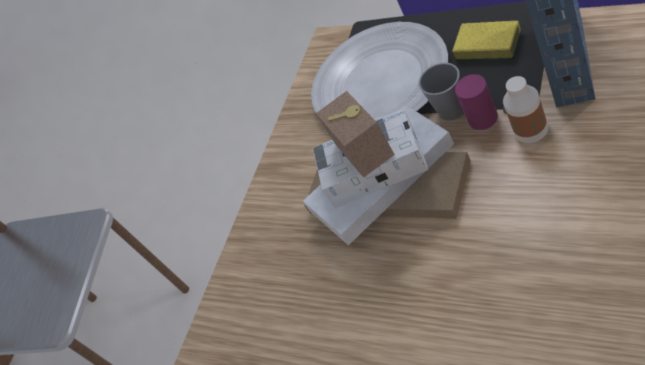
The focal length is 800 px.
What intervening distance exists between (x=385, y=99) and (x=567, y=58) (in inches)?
13.88

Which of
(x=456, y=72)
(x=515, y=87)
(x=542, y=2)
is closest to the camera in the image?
(x=542, y=2)

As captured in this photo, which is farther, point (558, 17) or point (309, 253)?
point (309, 253)

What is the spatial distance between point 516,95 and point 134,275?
1.899 meters

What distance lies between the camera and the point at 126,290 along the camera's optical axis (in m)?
2.751

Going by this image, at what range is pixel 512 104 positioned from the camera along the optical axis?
1204 mm

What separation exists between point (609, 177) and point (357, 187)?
14.53 inches

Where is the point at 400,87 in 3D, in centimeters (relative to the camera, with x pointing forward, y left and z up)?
(143.7, -13.9, 17.1)

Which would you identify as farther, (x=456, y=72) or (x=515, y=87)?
(x=456, y=72)

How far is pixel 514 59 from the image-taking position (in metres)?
1.371

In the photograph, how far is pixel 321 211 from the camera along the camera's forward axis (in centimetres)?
127.2

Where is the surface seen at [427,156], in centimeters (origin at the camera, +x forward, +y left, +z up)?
(126.1, -16.5, 4.1)

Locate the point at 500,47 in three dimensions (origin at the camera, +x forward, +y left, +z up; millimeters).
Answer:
(1361, -301, 229)

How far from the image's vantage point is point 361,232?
1.256 metres

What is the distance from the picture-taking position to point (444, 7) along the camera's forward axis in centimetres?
197.2

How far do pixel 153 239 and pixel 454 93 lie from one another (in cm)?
178.3

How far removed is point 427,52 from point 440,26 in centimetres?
7.5

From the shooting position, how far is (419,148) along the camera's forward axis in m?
1.230

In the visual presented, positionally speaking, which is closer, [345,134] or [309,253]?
[345,134]

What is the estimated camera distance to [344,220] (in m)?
1.244

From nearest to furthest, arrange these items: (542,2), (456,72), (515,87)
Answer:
(542,2) < (515,87) < (456,72)

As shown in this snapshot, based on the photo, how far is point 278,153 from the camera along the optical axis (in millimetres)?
1473

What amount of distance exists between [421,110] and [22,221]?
5.027 feet
